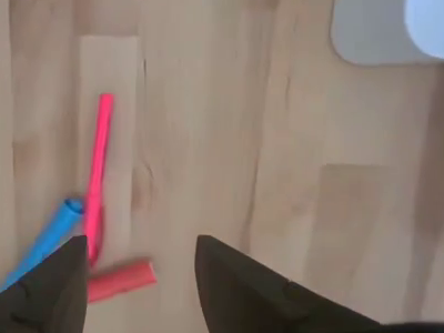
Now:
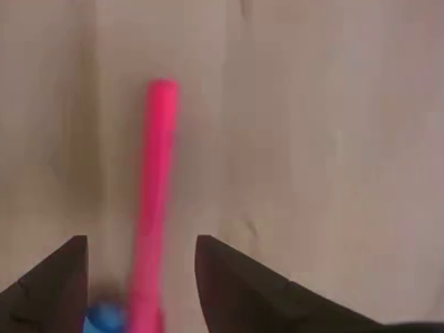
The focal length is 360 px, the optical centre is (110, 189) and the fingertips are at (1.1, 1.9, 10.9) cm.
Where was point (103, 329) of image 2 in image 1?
[72, 208]
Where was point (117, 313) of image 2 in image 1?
[79, 203]
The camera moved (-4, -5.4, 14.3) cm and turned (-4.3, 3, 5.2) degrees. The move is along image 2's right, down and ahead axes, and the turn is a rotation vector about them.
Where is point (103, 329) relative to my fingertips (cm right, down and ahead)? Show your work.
Same point in image 1: (72, 208)
Lens distortion: small
Corrected for the turn = (72, 208) rotated by (4.3, -3, -5.2) degrees = (54, 185)
Disparity in y = 185 - 329 = -144 px
Pixels from centre = 185 - 189 = -4 px
Depth = (focal length × move down - pixels from centre × move ahead) / disparity = (360 × (-5.4) - (-4) × 14.3) / (-144) = (-1944 - (-57.2)) / (-144) = -1886.8 / (-144) = 13.1 cm
Right of the camera = (x - centre x) × depth / focal length = (103 - 110) × 13.1 / 360 = -0.3 cm
Down from the camera = (y - centre y) × depth / focal length = (329 - 189) × 13.1 / 360 = 5.1 cm
From the fingertips = (right, down, depth) - fingertips = (-0.3, 5.1, 13.1) - (1.1, 1.9, 10.9) = (-1.4, 3.2, 2.2) cm
Between the fingers? no
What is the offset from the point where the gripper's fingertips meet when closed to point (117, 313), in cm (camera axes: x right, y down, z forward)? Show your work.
Same point in image 1: (79, 203)
Lens distortion: small
Corrected for the turn = (79, 203) rotated by (4.3, -3, -5.2) degrees = (60, 180)
Disparity in y = 180 - 313 = -133 px
Pixels from centre = 180 - 189 = -9 px
Depth = (focal length × move down - pixels from centre × move ahead) / disparity = (360 × (-5.4) - (-9) × 14.3) / (-133) = (-1944 - (-128.7)) / (-133) = -1815.3 / (-133) = 13.6 cm
Right of the camera = (x - centre x) × depth / focal length = (117 - 110) × 13.6 / 360 = 0.3 cm
Down from the camera = (y - centre y) × depth / focal length = (313 - 189) × 13.6 / 360 = 4.7 cm
From the fingertips = (right, down, depth) - fingertips = (0.3, 4.7, 13.6) - (1.1, 1.9, 10.9) = (-0.8, 2.8, 2.7) cm
Between the fingers? no
